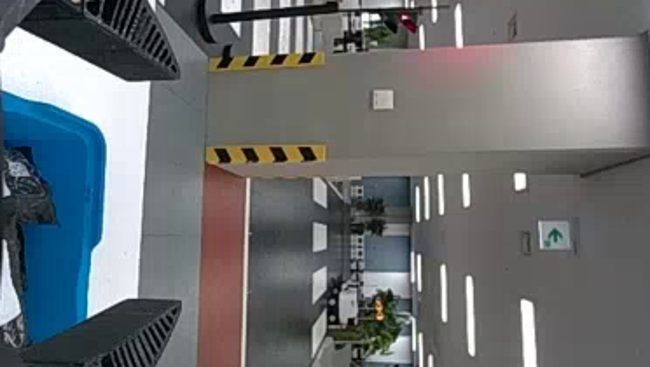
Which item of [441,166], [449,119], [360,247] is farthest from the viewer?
[360,247]

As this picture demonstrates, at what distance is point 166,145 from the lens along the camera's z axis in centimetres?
202.9

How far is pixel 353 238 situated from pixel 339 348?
3.088 metres

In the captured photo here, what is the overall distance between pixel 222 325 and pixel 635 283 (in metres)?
2.802

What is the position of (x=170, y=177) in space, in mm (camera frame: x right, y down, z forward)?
(-847, -33, 2062)

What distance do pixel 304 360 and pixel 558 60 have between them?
5.425 m

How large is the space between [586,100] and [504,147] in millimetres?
542

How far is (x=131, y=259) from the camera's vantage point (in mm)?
545

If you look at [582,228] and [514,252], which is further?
[514,252]

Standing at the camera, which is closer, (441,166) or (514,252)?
(441,166)

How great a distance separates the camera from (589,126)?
2181 mm

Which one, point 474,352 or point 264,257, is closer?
point 264,257

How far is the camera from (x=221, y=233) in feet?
9.539

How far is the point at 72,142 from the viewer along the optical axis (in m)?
0.367

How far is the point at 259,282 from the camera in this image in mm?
3792

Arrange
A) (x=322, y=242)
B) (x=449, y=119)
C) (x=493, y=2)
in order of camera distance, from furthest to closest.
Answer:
(x=322, y=242), (x=493, y=2), (x=449, y=119)

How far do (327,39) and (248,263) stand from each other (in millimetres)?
6039

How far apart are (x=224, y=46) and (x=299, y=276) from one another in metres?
3.763

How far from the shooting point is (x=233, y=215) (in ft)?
10.326

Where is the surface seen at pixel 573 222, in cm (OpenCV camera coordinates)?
(197.9, 31.4, 301.7)

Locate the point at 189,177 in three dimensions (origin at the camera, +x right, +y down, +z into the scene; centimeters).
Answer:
(-81.6, -3.6, 227.2)

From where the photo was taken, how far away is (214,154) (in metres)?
2.483

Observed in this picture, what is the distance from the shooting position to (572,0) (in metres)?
3.027
